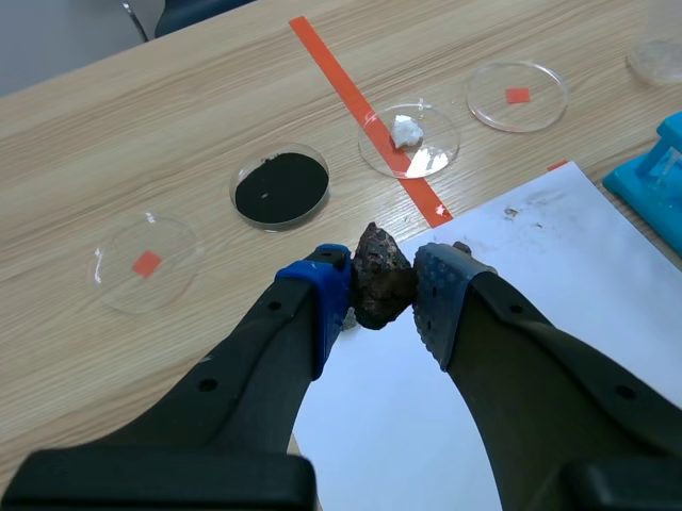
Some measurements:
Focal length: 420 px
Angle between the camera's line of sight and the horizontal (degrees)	61
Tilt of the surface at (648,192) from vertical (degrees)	85
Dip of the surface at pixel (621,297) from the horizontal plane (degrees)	1
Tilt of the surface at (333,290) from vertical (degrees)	5
